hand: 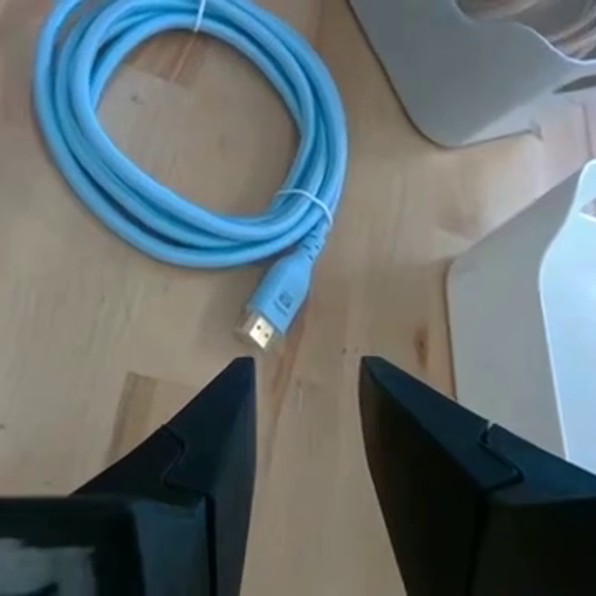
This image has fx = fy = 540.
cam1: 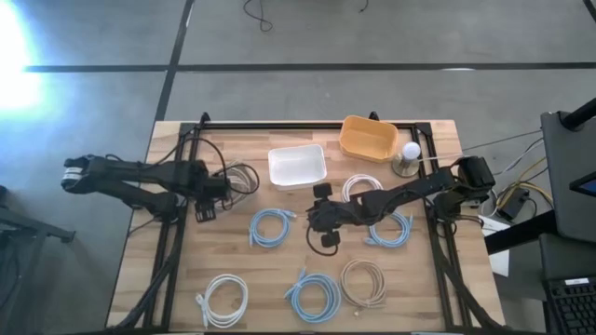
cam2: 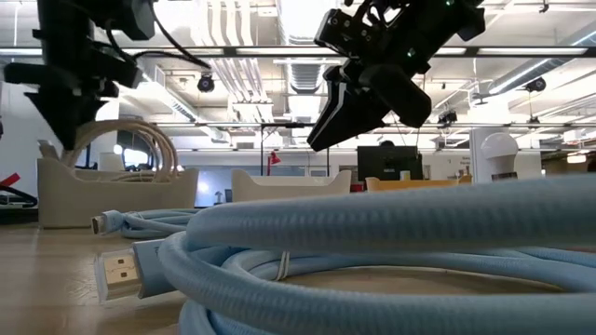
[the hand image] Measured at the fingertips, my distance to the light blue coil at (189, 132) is 15.9 cm.
